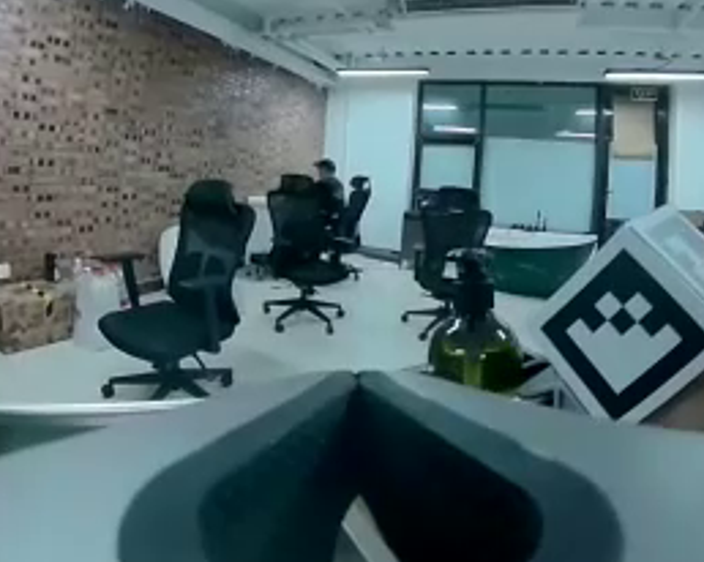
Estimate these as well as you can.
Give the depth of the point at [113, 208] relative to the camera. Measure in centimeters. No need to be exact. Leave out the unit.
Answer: 361
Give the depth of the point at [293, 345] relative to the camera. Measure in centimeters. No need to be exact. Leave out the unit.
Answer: 346
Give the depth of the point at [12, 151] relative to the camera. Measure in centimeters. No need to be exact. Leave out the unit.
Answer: 259
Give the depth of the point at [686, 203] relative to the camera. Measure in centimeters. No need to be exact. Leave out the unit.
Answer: 468
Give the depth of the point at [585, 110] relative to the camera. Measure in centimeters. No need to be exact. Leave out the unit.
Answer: 470
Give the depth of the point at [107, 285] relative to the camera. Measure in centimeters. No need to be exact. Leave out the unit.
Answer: 287
